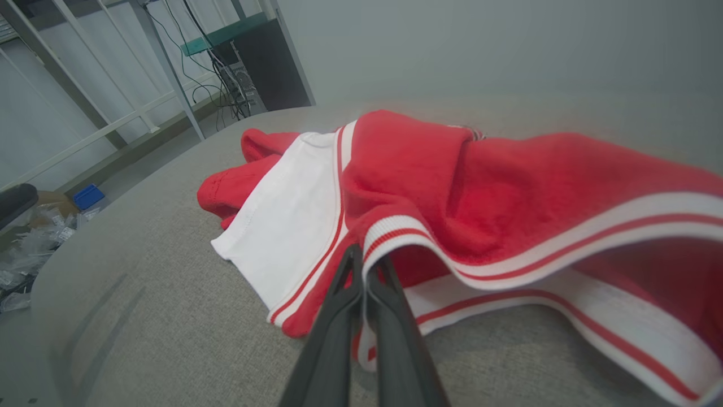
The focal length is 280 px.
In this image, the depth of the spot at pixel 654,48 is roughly 39.8 cm.
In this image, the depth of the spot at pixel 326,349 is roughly 6.1 cm.
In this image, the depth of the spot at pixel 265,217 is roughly 20.7 cm.
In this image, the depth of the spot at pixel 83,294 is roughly 27.2 cm.
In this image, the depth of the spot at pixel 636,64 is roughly 42.1 cm.
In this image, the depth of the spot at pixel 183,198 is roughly 34.0 cm.
